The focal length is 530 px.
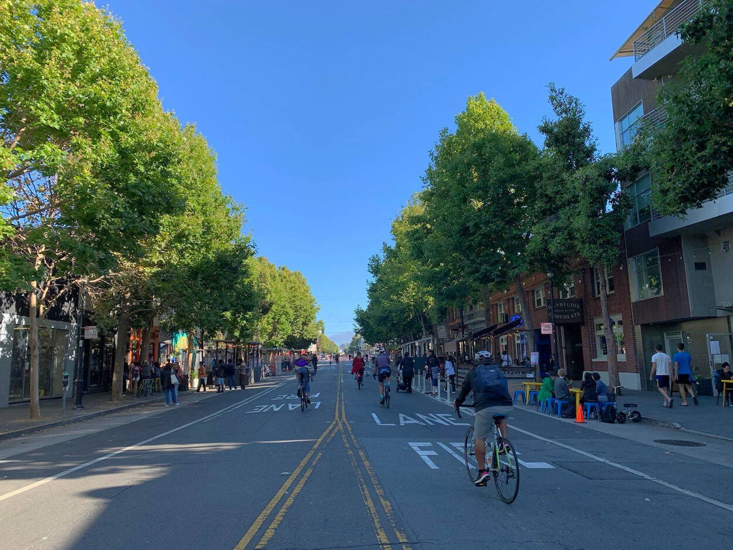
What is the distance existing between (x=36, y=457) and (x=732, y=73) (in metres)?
15.5

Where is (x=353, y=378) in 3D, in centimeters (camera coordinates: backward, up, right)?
(-4456, -876, -107)

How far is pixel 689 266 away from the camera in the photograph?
2036cm

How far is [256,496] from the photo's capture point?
667 centimetres

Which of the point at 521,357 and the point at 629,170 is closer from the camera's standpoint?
the point at 629,170

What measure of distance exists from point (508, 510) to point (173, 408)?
18.4 metres

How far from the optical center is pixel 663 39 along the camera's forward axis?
64.8 feet

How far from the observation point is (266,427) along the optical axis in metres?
13.7

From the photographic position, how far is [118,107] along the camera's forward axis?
14062mm

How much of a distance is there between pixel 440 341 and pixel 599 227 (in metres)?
38.5

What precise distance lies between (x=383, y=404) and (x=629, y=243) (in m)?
13.8

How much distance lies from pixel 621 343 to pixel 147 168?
2231cm

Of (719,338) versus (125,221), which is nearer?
(125,221)

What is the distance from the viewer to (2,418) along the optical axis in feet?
56.3

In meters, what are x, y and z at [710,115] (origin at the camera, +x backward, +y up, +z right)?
(-10.30, 3.11, 6.73)

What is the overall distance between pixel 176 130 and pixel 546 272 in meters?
17.3

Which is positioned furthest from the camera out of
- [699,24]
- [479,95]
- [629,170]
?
[479,95]

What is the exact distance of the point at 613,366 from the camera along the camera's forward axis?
20.0 m

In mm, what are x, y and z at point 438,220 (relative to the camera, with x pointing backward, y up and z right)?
(-27531, 2835, 3755)

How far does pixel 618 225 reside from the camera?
2122cm

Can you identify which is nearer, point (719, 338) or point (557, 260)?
point (719, 338)

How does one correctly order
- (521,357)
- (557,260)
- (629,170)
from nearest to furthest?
(629,170), (557,260), (521,357)

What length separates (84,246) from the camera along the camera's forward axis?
13039 millimetres
